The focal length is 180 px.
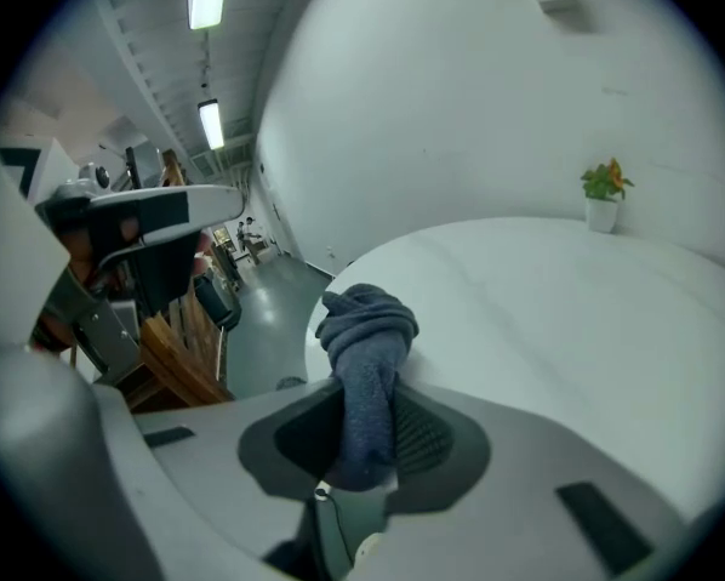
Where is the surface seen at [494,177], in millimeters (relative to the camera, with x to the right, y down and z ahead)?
(381, -327, 408)

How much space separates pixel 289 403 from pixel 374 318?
0.222 ft

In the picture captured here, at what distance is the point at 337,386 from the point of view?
0.092m

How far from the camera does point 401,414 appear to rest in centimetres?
8.0

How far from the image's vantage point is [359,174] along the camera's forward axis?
0.871m

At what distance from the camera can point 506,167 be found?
0.365 metres

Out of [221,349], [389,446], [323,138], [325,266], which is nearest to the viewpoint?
[389,446]

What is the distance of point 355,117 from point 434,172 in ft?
1.675

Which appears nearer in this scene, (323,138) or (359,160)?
(359,160)

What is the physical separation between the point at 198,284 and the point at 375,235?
6.081 feet

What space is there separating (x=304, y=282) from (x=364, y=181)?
170.4 centimetres

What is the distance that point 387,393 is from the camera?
88 millimetres

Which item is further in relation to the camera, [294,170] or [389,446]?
[294,170]

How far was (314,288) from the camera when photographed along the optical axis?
82.36 inches

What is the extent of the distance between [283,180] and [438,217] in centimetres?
210.1

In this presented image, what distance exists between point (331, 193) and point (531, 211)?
1.169 m

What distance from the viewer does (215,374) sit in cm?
107.2

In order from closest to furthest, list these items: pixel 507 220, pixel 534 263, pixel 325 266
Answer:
pixel 534 263 < pixel 507 220 < pixel 325 266

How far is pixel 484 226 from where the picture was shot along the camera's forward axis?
375 mm

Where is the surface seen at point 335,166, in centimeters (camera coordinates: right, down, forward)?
(-17.5, -76.9, 100.2)

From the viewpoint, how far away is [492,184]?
1.383ft

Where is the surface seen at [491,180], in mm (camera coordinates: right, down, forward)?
(379, -324, 418)

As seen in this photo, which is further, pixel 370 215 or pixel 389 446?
pixel 370 215
